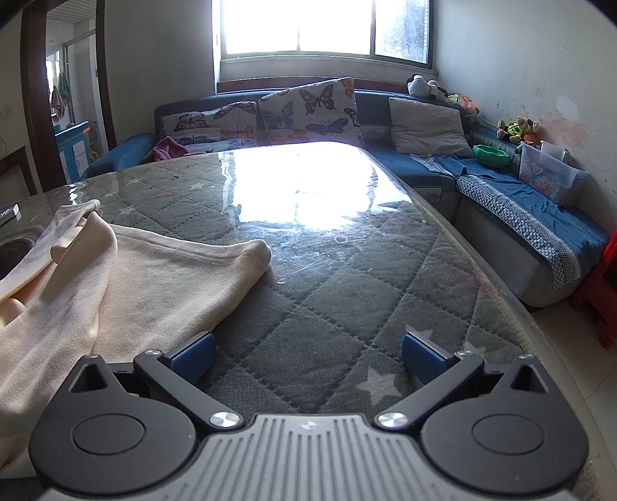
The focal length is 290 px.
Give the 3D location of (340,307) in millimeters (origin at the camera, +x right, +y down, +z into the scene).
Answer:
(20, 24, 183)

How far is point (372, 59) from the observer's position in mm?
2065

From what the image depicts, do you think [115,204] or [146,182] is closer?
[115,204]

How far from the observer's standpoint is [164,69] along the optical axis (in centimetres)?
137.8

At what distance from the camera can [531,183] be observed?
126.3 centimetres

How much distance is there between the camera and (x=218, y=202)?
0.31 meters

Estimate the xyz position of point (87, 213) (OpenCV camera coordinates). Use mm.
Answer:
(-299, -76, 296)

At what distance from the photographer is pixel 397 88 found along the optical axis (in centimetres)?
195.4

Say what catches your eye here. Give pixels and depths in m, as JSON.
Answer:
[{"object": "quilted table", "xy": [347, 293], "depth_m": 0.193}]

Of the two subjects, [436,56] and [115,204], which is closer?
[115,204]

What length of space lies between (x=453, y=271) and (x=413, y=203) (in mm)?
124

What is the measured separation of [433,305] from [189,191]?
0.31 metres

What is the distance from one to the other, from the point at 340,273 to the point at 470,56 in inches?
106.55

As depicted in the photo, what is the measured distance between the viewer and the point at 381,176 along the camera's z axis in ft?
1.22

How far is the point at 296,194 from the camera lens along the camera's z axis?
322 millimetres

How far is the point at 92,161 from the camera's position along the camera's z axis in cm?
271.8

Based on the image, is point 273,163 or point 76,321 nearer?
point 76,321

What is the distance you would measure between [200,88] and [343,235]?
1902 millimetres
